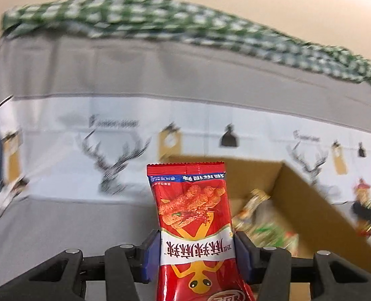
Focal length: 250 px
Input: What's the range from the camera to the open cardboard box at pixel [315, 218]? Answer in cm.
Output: about 42.2 centimetres
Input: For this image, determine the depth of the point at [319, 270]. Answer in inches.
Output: about 2.8 inches
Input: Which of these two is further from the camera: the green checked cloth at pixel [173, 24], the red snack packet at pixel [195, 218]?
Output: the green checked cloth
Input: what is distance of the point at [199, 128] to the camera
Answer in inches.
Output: about 26.8 inches
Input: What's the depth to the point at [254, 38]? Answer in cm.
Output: about 70.1 centimetres
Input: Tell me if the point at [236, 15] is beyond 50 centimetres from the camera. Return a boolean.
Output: true
